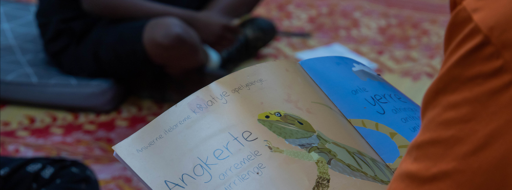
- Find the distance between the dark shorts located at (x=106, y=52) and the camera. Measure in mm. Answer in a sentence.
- The picture puts the dark shorts located at (x=106, y=52) at a depth of 979 mm.
